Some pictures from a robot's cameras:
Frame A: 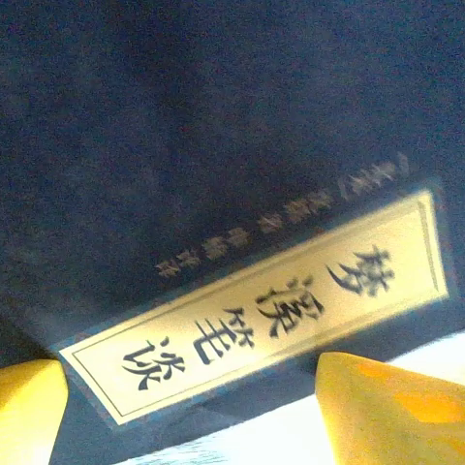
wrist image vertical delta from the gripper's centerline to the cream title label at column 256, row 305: up: 2 cm
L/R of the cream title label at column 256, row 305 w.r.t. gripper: right
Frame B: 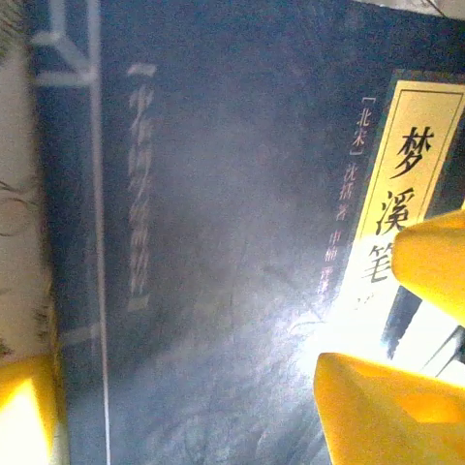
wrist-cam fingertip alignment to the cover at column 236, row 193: right: 1 cm, up: 4 cm
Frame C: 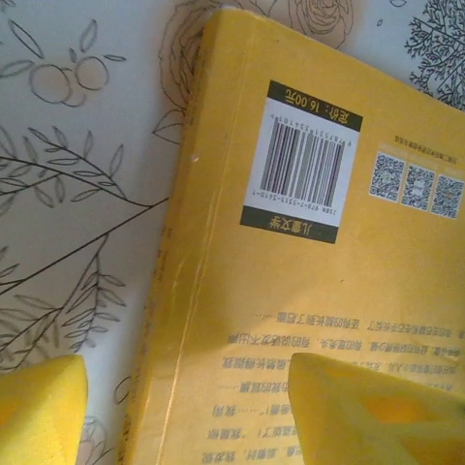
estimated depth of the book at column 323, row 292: 11 cm
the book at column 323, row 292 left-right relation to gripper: right
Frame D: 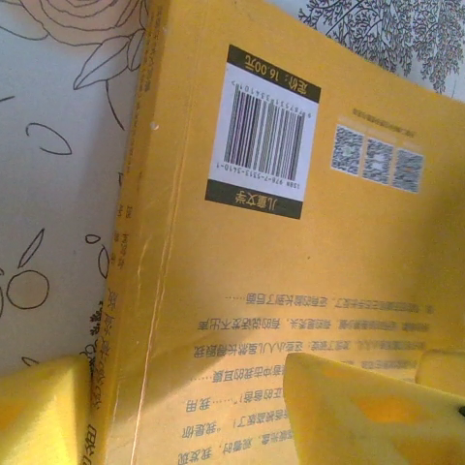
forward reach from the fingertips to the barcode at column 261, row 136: 3 cm
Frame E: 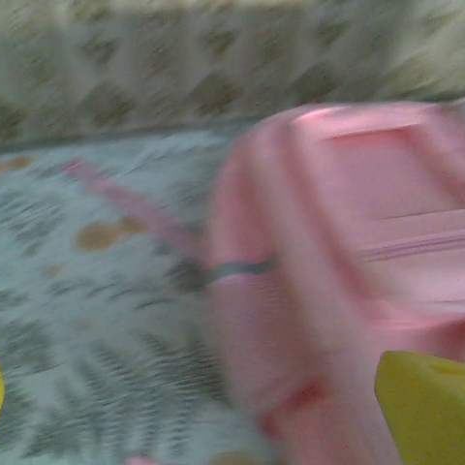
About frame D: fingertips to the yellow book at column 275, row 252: 4 cm
